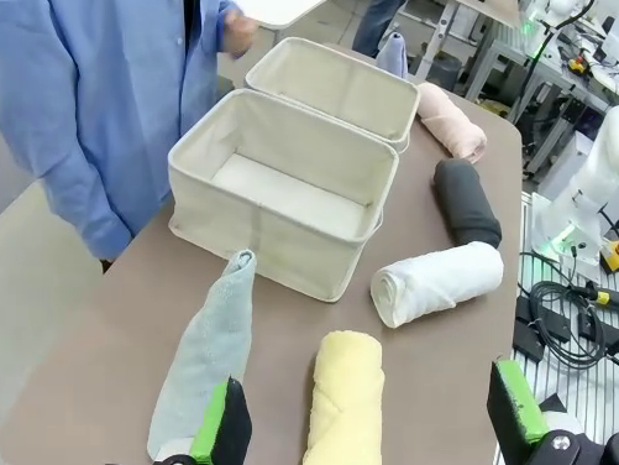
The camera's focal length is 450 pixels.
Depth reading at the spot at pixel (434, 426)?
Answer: 54.6 cm.
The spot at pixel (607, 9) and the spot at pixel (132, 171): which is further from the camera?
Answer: The spot at pixel (607, 9).
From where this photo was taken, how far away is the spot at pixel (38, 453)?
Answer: 41.0 cm.
